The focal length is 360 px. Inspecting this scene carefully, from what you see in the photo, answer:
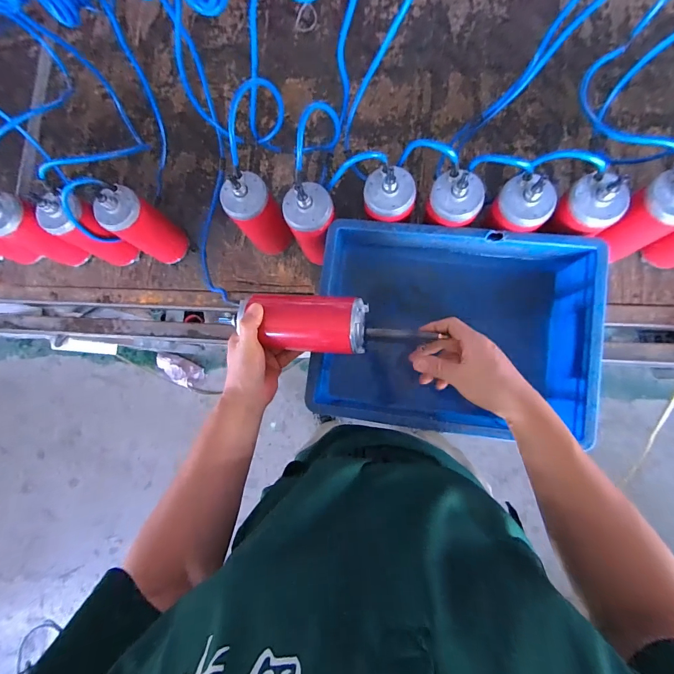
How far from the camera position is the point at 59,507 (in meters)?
1.529

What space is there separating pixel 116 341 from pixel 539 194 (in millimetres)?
1120

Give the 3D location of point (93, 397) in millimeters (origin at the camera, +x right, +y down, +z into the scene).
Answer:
(-1072, 265, 1576)

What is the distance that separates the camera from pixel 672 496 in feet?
4.189

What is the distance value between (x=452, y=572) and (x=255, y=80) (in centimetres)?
61.6

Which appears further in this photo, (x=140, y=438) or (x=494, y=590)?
(x=140, y=438)

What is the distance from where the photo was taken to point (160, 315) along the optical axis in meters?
1.421

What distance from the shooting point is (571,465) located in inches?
14.99

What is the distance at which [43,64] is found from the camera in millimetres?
807

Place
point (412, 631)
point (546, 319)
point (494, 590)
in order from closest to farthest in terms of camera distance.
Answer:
point (412, 631) → point (494, 590) → point (546, 319)

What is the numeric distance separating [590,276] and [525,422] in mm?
251

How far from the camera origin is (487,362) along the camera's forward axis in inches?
17.20

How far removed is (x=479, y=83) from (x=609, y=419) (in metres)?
1.195

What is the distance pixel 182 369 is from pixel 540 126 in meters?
1.419

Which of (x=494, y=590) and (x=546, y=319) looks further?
(x=546, y=319)

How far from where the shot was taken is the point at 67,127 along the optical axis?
2.547 feet

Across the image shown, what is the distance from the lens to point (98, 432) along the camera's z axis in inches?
61.52

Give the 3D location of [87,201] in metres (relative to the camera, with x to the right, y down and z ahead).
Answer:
(-0.404, -0.219, 0.578)

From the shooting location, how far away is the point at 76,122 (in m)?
0.783

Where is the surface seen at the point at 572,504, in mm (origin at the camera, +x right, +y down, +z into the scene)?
(247, 176, 375)

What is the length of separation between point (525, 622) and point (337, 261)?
48.1cm

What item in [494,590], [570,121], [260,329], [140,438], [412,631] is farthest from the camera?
[140,438]

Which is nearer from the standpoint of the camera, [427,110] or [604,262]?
[604,262]
